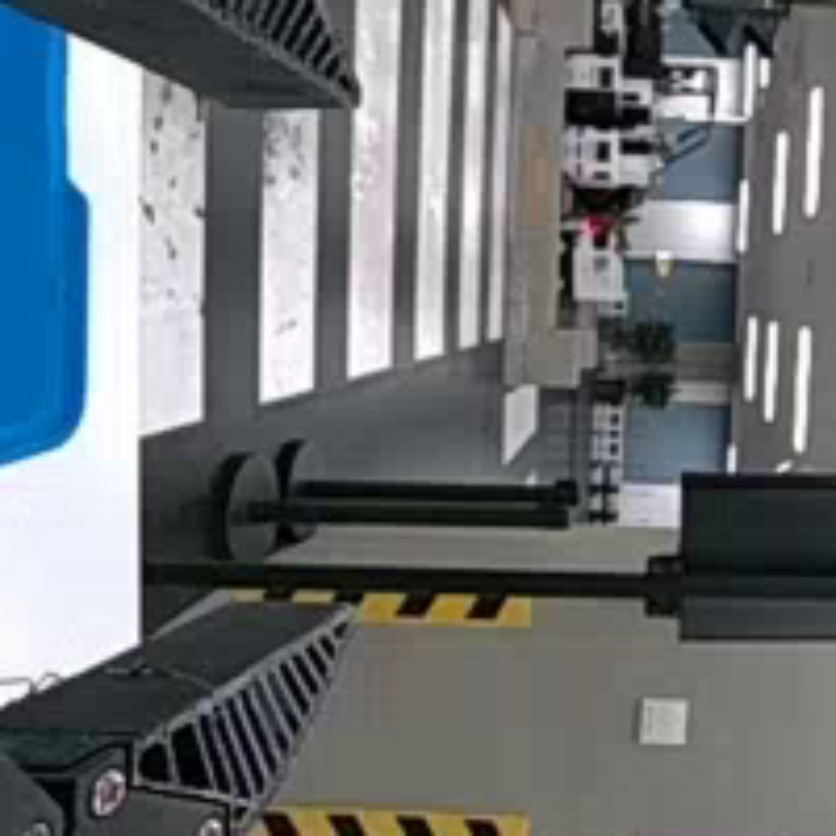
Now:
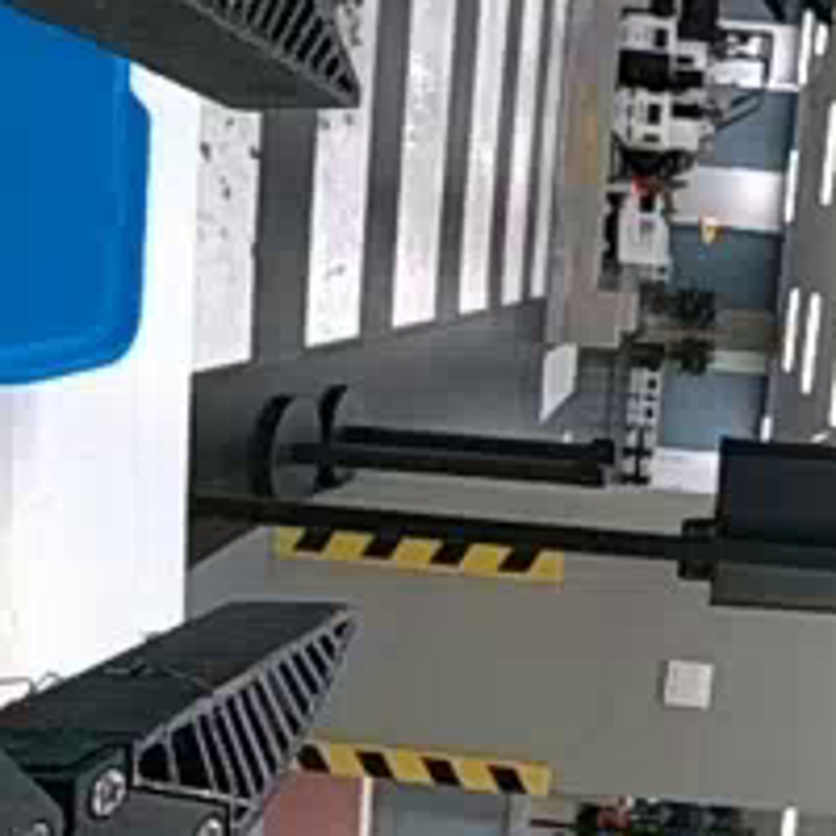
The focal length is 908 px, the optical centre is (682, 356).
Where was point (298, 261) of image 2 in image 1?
[249, 318]
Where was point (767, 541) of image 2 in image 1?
[733, 573]
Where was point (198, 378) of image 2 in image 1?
[148, 442]
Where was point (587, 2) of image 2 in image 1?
[531, 45]
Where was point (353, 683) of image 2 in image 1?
[325, 745]
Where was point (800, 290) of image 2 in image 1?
[757, 319]
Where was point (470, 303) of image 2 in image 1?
[426, 349]
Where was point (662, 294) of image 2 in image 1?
[620, 330]
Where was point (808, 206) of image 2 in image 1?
[761, 236]
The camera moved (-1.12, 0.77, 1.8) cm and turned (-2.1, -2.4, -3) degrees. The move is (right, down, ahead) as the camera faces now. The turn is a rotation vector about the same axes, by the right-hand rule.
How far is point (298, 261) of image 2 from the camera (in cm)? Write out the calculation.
Same point in image 1: (249, 318)
Lens distortion: small
Without the rotation = (249, 318) rotated by (2.1, 2.4, 3) degrees = (297, 264)
Parallax in y = 264 - 261 = 3 px, too small to triangulate
Depth by eye ~ 248.2 cm
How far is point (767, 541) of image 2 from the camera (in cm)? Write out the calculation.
Same point in image 1: (733, 573)
Lens distortion: small
Without the rotation = (733, 573) rotated by (2.1, 2.4, 3) degrees = (760, 542)
Parallax in x = 760 - 767 = -7 px, too small to triangulate
Depth by eye ~ 169.3 cm
